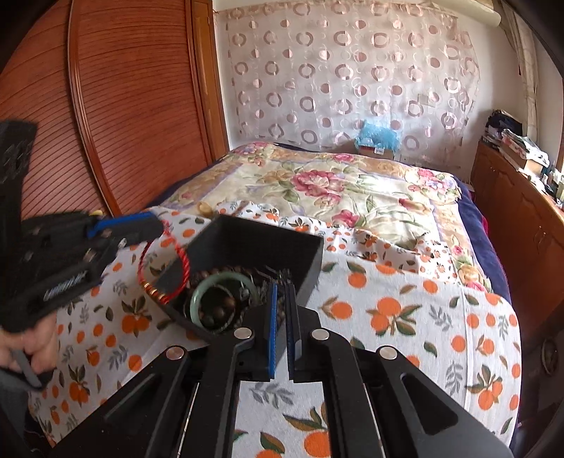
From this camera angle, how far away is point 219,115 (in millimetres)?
1919

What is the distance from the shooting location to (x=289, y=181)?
102.7 centimetres

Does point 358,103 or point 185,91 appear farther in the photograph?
point 358,103

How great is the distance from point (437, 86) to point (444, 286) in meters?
1.867

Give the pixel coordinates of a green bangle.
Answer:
(226, 282)

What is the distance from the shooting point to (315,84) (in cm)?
150.4

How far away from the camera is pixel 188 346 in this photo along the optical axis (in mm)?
185

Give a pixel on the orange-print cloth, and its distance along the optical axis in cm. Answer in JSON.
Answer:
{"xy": [405, 317], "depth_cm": 18.8}

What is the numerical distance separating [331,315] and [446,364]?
0.455ft

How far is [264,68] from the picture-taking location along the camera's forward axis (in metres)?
1.534

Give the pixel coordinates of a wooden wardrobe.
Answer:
[106,106]

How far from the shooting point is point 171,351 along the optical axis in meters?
0.064

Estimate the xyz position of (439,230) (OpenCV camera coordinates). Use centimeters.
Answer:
(61.6, -2.8, 68.4)

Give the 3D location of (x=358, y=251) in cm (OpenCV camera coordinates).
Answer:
(23.4, 4.0, 62.7)

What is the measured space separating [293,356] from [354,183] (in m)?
1.014

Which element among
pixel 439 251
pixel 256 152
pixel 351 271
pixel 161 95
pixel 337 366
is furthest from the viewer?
pixel 256 152

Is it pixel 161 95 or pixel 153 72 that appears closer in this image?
pixel 153 72

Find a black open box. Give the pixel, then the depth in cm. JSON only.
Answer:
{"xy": [261, 240], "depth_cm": 23.7}

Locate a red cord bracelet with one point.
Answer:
(166, 271)

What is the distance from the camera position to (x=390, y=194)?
88.5cm

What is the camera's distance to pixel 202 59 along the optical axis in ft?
2.953

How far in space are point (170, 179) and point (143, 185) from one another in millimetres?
180
